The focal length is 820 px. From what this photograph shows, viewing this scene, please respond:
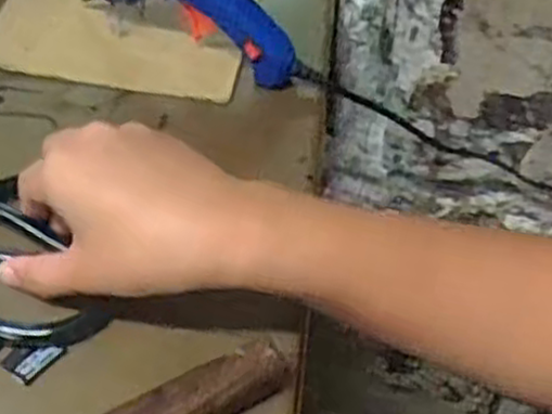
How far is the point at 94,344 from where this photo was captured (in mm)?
365

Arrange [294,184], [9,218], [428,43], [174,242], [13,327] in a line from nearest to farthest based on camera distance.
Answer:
[174,242] < [13,327] < [9,218] < [294,184] < [428,43]

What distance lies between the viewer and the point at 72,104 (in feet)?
1.57

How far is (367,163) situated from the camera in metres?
0.62

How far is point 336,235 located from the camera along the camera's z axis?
0.33m

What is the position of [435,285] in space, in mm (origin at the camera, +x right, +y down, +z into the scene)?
(64, 32, 334)

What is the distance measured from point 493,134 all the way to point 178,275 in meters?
0.30

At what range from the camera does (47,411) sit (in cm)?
34.8

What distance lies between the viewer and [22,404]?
346 millimetres

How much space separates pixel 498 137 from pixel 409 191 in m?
0.08

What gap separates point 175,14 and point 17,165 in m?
0.15

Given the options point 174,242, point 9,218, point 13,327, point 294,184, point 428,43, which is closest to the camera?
point 174,242

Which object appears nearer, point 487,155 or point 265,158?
point 265,158

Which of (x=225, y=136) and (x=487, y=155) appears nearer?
(x=225, y=136)

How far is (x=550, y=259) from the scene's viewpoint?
356 millimetres

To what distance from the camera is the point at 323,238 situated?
327 millimetres

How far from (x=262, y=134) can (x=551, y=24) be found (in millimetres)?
180

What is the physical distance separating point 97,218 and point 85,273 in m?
0.02

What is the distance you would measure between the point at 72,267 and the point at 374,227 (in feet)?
0.41

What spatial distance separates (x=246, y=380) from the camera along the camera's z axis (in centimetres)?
33.7

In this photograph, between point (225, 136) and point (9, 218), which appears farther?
point (225, 136)

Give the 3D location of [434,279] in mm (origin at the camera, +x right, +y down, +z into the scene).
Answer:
(63, 29, 335)

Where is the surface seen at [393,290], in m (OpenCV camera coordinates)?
(0.047, 0.034, 0.332)
